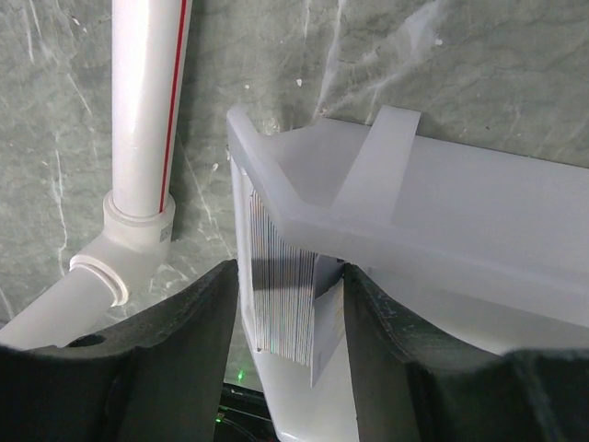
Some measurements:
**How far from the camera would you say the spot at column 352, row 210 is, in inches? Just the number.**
3.9

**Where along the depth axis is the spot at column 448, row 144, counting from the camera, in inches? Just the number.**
5.8

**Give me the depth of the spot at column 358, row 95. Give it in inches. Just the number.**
5.9

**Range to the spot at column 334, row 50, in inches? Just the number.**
5.6

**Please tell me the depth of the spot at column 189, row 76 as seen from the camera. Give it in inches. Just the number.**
6.7

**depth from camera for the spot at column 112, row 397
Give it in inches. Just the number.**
2.2

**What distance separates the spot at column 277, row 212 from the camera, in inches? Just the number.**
3.8

